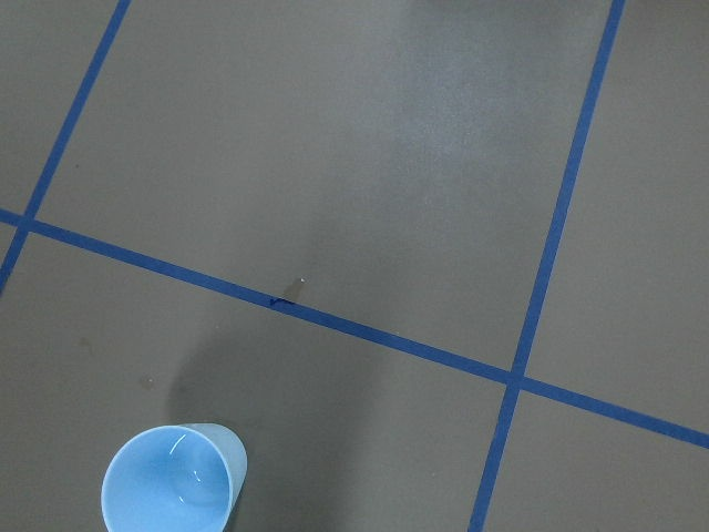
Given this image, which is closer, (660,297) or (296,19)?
(660,297)

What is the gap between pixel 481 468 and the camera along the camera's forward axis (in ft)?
1.21

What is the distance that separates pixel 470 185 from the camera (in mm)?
400

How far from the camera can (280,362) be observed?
38.2 centimetres

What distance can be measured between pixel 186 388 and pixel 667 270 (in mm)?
372

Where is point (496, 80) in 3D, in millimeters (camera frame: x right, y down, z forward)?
(115, -148, 413)

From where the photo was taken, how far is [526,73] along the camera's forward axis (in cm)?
41.3

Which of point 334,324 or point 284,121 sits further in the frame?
point 284,121

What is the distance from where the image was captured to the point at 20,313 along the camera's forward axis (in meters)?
0.39

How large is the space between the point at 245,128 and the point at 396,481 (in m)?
0.29

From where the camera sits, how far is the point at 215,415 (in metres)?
0.38

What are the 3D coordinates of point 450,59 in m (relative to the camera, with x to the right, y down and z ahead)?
(0.078, -0.167, 0.417)

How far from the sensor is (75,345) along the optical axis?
387 mm

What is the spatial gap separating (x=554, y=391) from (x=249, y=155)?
0.29 metres

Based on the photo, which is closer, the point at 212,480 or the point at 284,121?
the point at 212,480

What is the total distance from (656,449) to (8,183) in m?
0.54

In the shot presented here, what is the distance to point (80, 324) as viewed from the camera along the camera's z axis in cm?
39.0

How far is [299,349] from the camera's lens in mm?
383

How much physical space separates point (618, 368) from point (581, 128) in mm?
188

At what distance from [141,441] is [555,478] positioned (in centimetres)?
28.2

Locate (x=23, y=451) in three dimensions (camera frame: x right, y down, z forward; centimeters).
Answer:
(-24.5, 13.9, 37.6)
